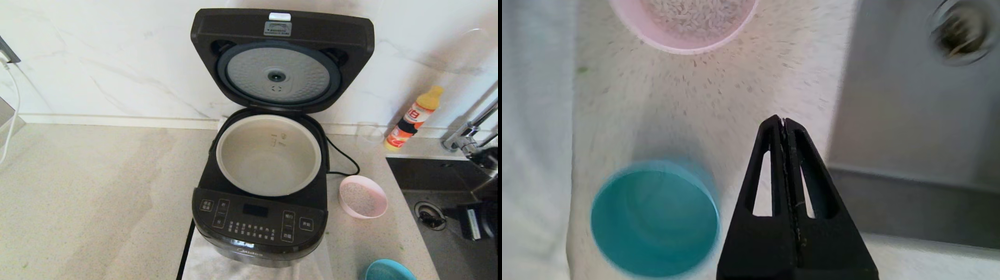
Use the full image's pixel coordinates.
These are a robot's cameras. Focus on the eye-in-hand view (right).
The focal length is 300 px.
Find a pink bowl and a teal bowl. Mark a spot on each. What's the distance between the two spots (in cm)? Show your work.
Pink bowl: at (683, 9), depth ≈ 27.8 cm
Teal bowl: at (654, 219), depth ≈ 31.6 cm
Offset in the image plane ≈ 21.0 cm
Depth offset = 31.6 - 27.8 = 3.8 cm
Distance = sqrt(offset in the image plane^2 + depth offset^2) = sqrt(21.0^2 + 3.8^2) = 21.3 cm
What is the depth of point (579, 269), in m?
0.330
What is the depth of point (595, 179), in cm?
30.9
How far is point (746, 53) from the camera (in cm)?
29.1
